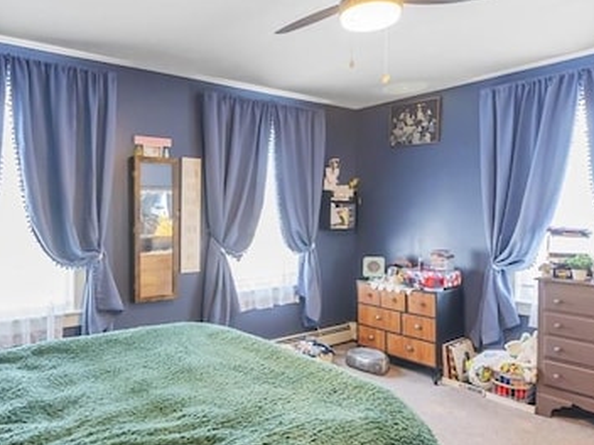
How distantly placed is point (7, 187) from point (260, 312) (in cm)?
238

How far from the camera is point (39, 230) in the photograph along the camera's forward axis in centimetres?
307

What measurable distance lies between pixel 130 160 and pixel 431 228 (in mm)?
2747

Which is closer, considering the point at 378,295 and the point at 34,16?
the point at 34,16

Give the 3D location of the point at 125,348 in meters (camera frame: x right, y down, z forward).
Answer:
(-0.82, 0.60, 2.24)

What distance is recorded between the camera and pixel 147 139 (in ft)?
12.0

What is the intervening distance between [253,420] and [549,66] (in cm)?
360

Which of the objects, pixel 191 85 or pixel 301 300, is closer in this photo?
pixel 191 85

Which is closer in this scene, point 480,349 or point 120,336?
point 120,336

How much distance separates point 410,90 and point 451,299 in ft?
6.16

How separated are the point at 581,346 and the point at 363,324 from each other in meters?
1.82

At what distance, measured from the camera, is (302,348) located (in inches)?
171

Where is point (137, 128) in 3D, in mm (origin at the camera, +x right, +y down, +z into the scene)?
(-1211, -700, 3629)

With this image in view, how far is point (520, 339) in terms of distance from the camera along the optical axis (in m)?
4.04

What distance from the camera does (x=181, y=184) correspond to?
3833mm

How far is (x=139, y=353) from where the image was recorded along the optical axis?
7.11ft

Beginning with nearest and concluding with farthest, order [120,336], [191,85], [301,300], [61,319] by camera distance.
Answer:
[120,336] < [61,319] < [191,85] < [301,300]

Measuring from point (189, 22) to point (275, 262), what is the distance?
242 cm

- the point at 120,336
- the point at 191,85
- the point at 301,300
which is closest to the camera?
the point at 120,336

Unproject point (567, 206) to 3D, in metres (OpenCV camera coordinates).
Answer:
(1.98, -0.11, 3.93)

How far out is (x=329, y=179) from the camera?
16.5 ft

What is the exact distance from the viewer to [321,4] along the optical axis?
2.69 m

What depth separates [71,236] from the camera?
3.18 meters
